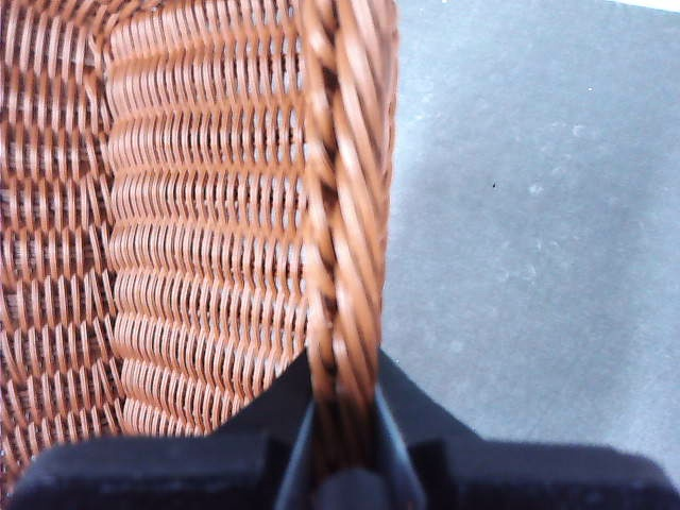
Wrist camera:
what is distance of pixel (307, 369) to the camera
Measure in cm. Just the number. 10.5
what is distance of pixel (430, 198) to the camera
Measure in cm. Just the number. 50.0
what is distance of pixel (100, 289) to the camera
Measure in cm. Just the number. 24.3
what is distance of pixel (160, 52) to the camera
Measure in cm. Just the number. 21.9
what is distance of pixel (425, 249) to the camera
Measure in cm. Just the number. 47.9
